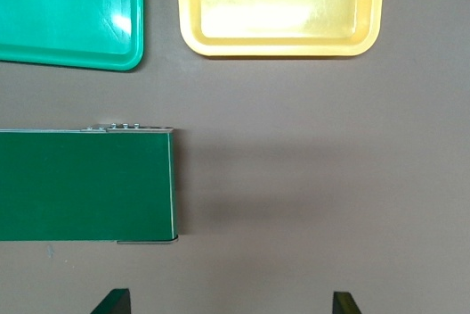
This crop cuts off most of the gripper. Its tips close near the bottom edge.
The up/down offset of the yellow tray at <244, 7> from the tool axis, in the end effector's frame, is 25cm up.
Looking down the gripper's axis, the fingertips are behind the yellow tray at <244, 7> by 33cm.
